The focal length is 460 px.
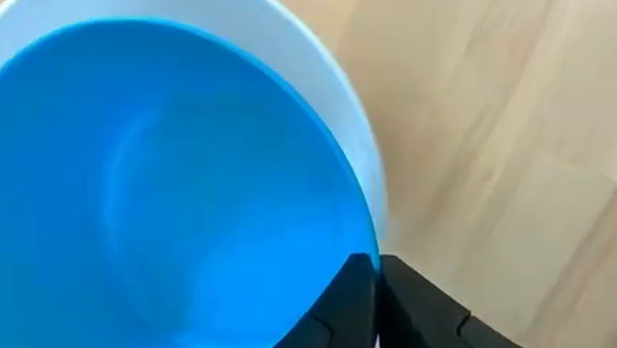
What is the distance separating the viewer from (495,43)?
0.17 m

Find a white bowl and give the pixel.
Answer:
(345,115)

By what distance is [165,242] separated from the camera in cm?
14.3

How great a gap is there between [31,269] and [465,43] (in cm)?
16.4

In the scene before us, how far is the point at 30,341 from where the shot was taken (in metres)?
0.12

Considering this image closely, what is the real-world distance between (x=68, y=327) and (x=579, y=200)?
0.18m

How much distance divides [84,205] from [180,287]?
0.124 feet

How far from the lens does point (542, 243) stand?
0.18 metres

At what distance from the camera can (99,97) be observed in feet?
0.41

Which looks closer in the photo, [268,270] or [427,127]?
[268,270]

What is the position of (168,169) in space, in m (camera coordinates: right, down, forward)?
(-0.041, -0.001, 0.139)

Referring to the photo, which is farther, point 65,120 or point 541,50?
point 541,50

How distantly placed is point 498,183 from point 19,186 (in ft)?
0.53

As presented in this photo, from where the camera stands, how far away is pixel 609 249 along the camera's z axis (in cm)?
17.2

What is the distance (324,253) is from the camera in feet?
0.43

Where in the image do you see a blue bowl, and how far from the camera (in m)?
[148, 215], 0.143 m

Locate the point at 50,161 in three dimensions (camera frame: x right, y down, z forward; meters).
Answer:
(-0.071, -0.003, 0.131)

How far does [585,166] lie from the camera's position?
6.72 inches
